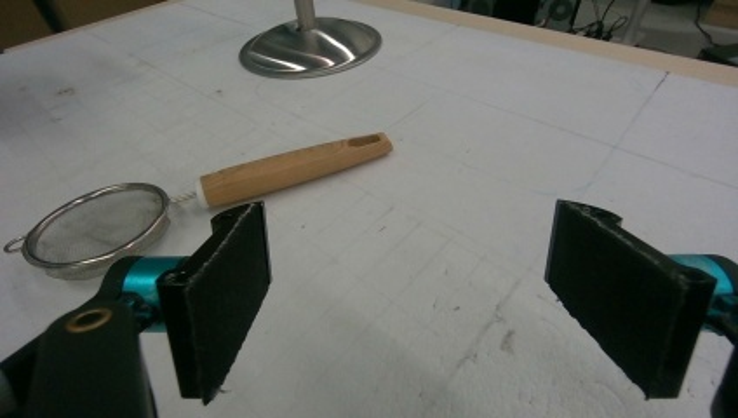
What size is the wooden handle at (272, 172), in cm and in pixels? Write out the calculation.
Actual span ≈ 11.6 cm
Opposite edges: (202, 193), (388, 140)
Span in the image = √((388 − 202)² + (193 − 140)²) = 193 px
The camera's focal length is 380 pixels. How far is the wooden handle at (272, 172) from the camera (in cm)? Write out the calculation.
Distance from the camera = focal length × actual span / span in the image = 380 × 11.6 / 193 = 22.8 cm
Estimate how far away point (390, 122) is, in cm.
28.0
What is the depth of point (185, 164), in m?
0.262
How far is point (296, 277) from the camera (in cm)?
18.7
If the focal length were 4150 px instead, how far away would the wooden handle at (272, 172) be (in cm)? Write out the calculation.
Distance from the camera = focal length × actual span / span in the image = 4150 × 11.6 / 193 = 249.4 cm
